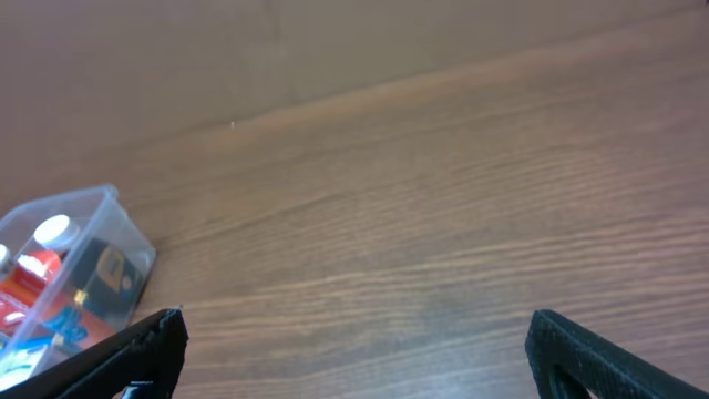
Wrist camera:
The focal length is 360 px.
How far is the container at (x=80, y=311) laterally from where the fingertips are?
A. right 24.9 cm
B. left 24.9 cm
B
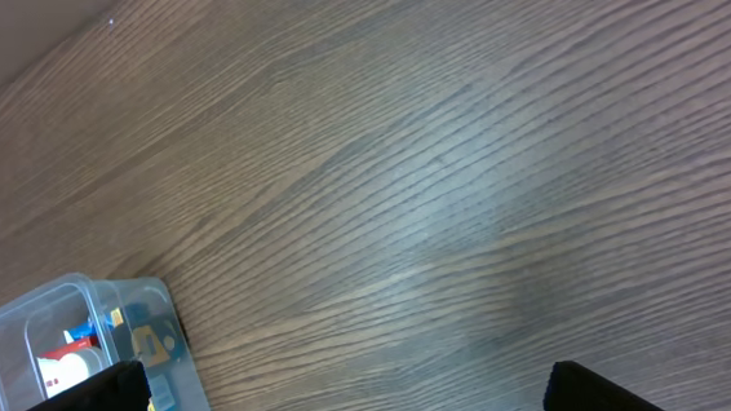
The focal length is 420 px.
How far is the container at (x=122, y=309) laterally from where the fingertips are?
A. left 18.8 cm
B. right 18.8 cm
A
